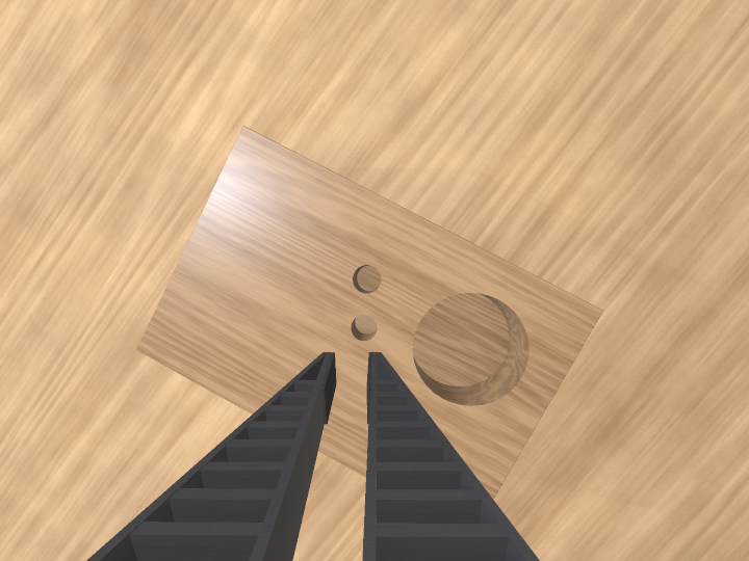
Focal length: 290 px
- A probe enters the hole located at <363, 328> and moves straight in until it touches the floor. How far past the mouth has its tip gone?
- 1.4 centimeters
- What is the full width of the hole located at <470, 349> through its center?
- 5.0 centimeters
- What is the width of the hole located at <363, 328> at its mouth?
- 1.2 centimeters
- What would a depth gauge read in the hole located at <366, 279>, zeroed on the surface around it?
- 1.6 centimeters
